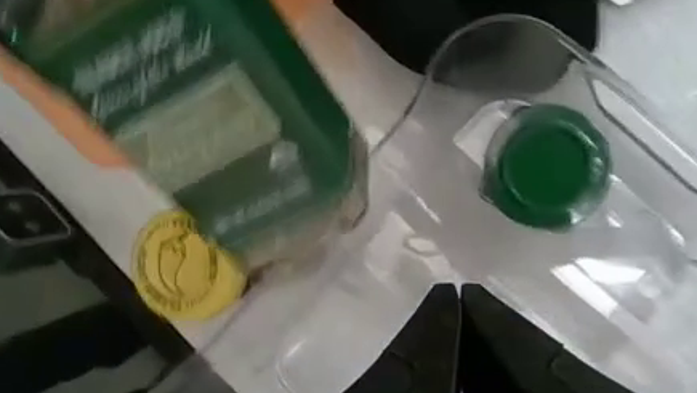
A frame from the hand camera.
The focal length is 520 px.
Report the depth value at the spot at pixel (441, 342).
That's 0.075 meters.

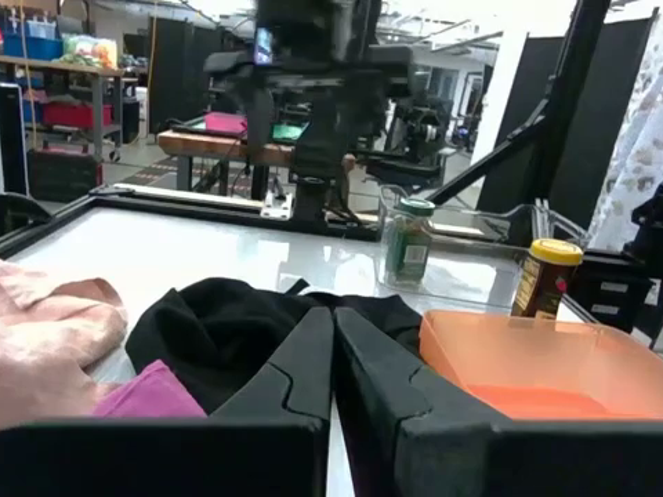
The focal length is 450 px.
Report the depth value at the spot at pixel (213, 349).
That's 0.329 meters.

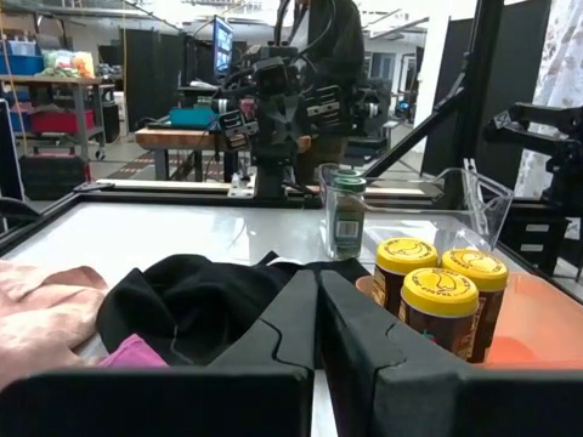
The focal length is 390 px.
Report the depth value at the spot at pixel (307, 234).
That's 0.640 meters.

